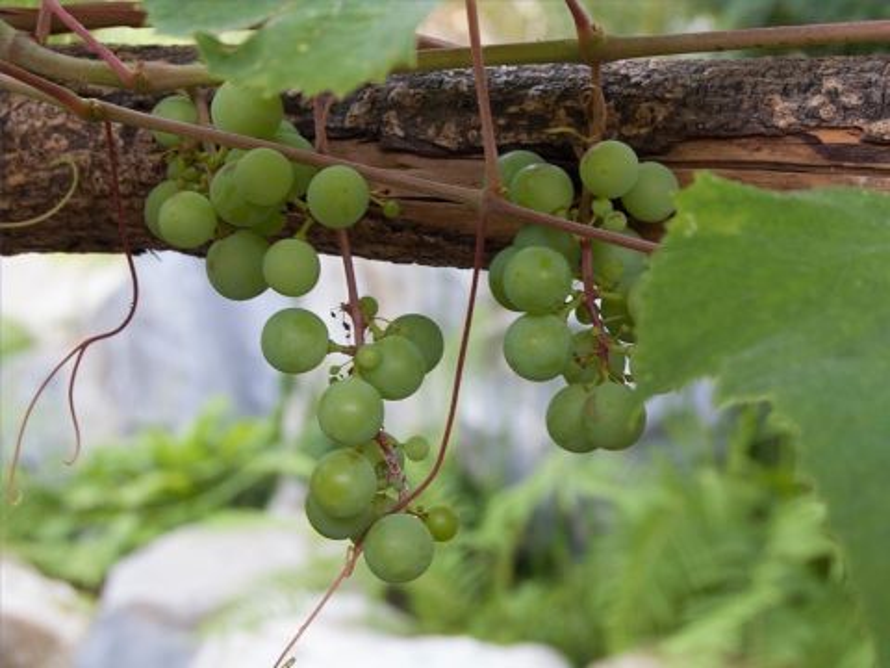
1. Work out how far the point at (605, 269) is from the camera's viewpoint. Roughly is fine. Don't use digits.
Five hundred nineteen millimetres.
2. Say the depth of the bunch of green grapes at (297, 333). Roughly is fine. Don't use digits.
Five hundred five millimetres.
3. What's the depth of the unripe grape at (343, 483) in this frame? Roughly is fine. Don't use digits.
Four hundred eighty-nine millimetres.
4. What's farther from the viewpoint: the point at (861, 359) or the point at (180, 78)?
The point at (180, 78).
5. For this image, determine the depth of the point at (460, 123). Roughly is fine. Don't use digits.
Five hundred sixty millimetres.
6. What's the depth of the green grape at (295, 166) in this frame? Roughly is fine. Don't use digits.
Five hundred twenty-one millimetres.
